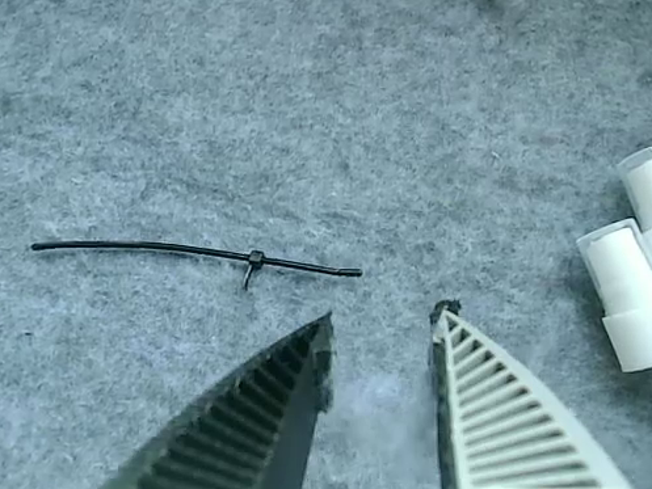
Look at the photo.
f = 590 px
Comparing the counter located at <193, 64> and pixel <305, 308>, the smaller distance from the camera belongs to pixel <305, 308>.
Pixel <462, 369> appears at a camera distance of 4.5 in.
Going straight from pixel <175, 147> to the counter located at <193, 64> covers 1.3 in.
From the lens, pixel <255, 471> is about 3.6 in away.
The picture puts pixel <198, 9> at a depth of 9.1 in.
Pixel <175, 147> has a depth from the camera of 8.3 in.
